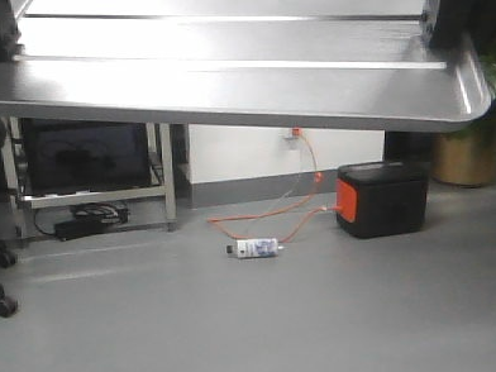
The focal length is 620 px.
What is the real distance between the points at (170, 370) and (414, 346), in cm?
67.9
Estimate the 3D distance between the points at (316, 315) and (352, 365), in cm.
28.4
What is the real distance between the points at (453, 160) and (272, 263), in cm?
110.9
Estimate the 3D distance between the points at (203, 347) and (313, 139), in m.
1.35
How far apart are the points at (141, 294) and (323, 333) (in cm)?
60.2
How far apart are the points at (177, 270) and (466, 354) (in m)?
1.00
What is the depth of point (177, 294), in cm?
200.9
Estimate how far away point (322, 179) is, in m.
2.81
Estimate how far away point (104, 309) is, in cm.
194.3
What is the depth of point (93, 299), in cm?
200.7
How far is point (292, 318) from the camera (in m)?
1.88
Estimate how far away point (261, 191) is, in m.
2.81
